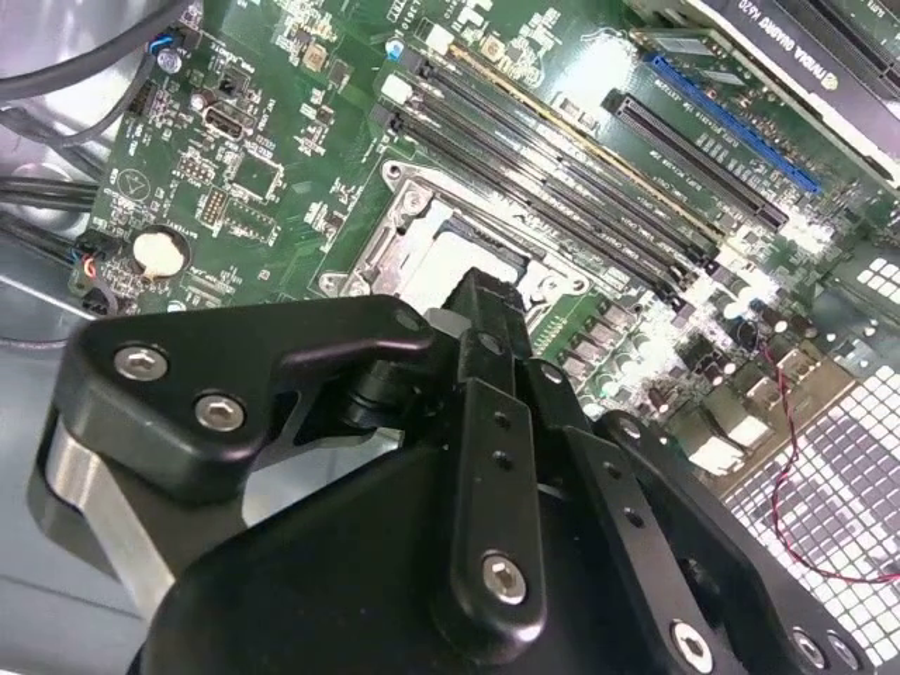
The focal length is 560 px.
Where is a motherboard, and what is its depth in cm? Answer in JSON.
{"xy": [598, 153], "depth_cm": 22.1}
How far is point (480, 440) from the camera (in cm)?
8.7
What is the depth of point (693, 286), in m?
0.237
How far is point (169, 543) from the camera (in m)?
0.065
